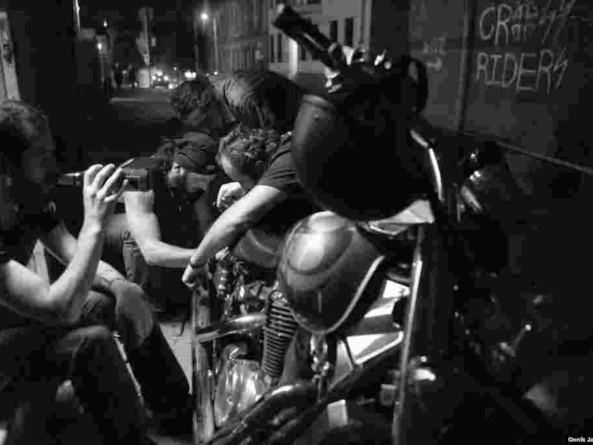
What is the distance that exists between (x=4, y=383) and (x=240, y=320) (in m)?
0.78

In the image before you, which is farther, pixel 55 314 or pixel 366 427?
pixel 55 314

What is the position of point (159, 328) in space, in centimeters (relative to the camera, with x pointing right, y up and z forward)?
(-61, -47, 239)

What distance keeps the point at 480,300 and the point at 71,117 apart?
19.7 ft

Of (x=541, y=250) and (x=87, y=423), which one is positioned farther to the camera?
(x=87, y=423)

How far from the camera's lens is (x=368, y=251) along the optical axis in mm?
1163

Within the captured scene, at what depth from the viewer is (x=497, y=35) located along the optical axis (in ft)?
9.85

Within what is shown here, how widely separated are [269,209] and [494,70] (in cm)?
177

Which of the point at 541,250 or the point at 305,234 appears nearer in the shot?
the point at 305,234

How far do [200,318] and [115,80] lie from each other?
3021 centimetres

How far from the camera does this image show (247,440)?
140 centimetres

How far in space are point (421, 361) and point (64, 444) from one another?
69.6 inches

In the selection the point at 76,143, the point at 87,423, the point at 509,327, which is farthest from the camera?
the point at 76,143

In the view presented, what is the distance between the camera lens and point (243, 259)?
2.16 meters

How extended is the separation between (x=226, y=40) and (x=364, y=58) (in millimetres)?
12484

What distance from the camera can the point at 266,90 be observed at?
2302 millimetres

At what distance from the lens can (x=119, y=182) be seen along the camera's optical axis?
6.55ft

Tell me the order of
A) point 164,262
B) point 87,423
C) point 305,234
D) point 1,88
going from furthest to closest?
point 1,88 → point 164,262 → point 87,423 → point 305,234

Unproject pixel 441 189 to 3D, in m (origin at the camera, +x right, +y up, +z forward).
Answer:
(0.25, 0.06, 0.94)

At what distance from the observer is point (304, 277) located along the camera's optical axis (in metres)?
1.24

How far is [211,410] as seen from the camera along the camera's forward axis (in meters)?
1.93

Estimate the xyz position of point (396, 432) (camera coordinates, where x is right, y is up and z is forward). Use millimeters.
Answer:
(157, -330, 843)

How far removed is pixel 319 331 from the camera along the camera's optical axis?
1.24m
